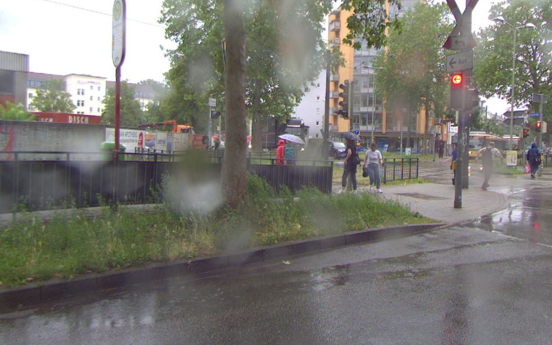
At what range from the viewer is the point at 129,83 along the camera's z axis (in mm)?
61893

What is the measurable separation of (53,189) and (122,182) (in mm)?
1060

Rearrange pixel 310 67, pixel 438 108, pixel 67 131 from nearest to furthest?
pixel 438 108 → pixel 67 131 → pixel 310 67

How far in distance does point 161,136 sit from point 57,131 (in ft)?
40.8

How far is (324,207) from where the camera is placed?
26.2 ft

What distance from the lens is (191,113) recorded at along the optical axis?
58.4m

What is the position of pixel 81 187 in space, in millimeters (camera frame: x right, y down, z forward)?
(-3092, 227, 7119)

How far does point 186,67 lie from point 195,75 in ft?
2.55

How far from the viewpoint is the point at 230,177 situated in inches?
276

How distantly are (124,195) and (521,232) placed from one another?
3609cm

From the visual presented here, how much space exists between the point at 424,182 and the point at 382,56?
124 feet

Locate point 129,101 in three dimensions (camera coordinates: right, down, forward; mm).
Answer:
(-20490, -9628, 61718)

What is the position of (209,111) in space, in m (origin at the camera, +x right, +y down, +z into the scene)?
(-1.06, -0.96, 7.08)

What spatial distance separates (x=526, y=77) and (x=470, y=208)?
34292mm

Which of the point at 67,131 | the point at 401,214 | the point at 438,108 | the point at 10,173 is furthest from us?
the point at 67,131

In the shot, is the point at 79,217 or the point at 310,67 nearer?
the point at 79,217

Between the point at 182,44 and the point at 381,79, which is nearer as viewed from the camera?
the point at 182,44

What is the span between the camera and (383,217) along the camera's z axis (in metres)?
8.06

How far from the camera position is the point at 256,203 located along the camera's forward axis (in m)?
7.25

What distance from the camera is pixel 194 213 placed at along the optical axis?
21.4 ft

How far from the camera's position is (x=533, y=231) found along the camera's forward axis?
24053 millimetres

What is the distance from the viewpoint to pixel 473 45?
10119mm
